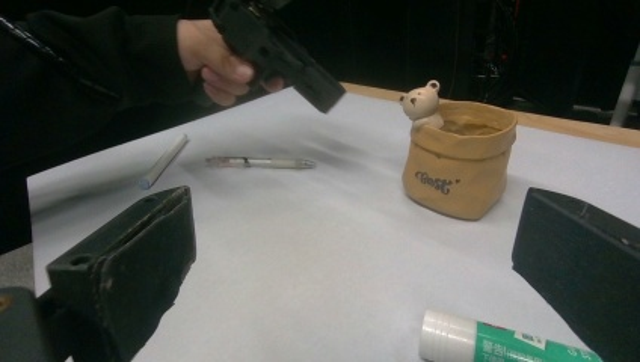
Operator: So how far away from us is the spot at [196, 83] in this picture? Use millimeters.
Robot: 330mm
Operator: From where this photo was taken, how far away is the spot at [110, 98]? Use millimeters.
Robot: 305mm
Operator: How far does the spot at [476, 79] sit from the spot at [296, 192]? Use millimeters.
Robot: 1651mm
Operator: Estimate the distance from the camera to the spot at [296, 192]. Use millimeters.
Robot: 341mm
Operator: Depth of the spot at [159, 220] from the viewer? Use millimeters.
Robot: 72mm
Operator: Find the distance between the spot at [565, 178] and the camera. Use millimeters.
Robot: 300mm
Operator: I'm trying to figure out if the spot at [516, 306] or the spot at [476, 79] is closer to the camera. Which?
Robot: the spot at [516, 306]
